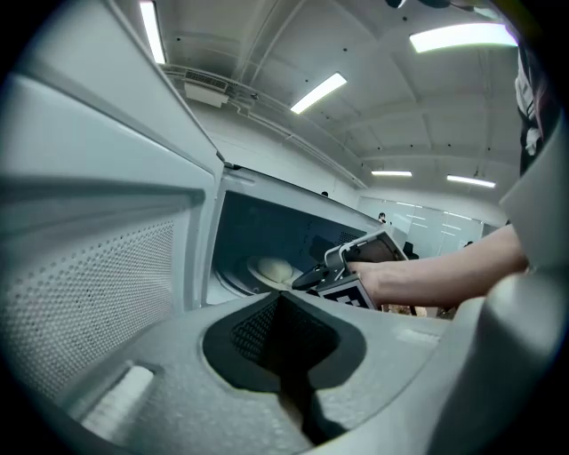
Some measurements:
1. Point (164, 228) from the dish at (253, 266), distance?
236 millimetres or so.
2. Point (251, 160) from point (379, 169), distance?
4406 millimetres or so.
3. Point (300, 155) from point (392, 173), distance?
2902 millimetres or so.
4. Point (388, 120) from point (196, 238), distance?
4238 millimetres or so.
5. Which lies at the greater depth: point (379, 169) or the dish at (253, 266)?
Farther: point (379, 169)
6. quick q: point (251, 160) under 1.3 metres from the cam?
no
